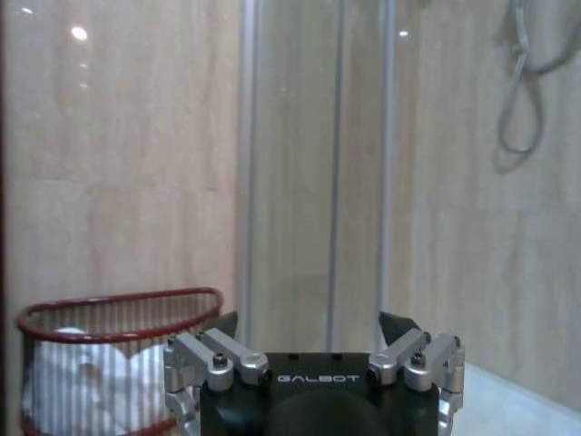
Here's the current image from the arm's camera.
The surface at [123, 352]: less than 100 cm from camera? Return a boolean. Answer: True
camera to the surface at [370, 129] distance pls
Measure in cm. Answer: Approximately 118 cm
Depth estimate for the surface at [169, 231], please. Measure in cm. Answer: Approximately 77 cm
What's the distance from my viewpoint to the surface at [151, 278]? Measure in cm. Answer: Approximately 75 cm
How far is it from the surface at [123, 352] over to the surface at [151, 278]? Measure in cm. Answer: Approximately 24 cm
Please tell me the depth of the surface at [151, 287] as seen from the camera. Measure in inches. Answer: Approximately 30 in
